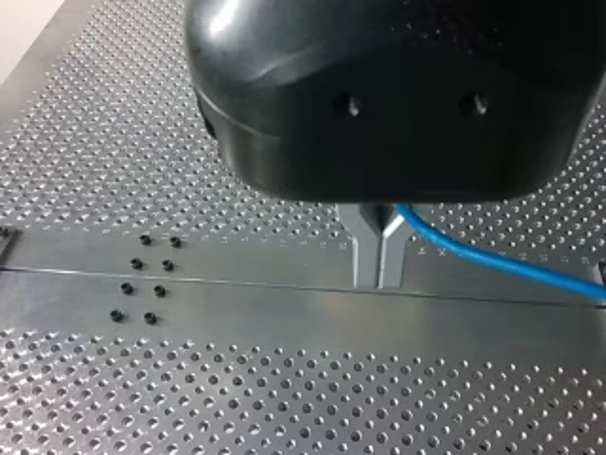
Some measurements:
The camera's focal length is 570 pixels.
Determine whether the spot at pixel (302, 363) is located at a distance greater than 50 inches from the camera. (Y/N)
N
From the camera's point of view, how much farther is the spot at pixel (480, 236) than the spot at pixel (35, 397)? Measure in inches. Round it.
The depth gap between the spot at pixel (35, 397) and the farther spot at pixel (480, 236) is 4 inches.
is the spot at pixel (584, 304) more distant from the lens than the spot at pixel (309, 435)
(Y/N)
Y
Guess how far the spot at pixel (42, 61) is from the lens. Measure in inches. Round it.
The camera is separated from the spot at pixel (42, 61) by 32 inches.
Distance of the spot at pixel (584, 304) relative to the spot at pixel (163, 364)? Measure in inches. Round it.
The spot at pixel (163, 364) and the spot at pixel (584, 304) are 15 inches apart.
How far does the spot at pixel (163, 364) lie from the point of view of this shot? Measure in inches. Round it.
The spot at pixel (163, 364) is at a depth of 19 inches.
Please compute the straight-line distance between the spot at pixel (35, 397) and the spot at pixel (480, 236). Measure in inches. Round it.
As the crow flies, the spot at pixel (35, 397) to the spot at pixel (480, 236) is 17 inches.
